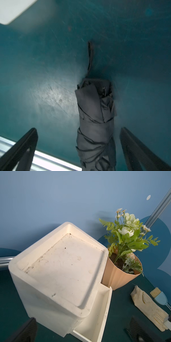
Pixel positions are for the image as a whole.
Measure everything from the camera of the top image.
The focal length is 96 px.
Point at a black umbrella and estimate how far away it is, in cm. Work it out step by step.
Position in the image: (95, 115)
Edges: (77, 106), (114, 106)
Size in pixels = 114 - 77 = 37 px
Physical size: about 6.1 cm
Distance from the camera = focal length * physical size / size in pixels = 96 * 6.1 / 37 = 15.8 cm
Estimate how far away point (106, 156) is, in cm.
14.4
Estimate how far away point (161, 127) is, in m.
0.189
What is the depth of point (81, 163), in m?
0.156
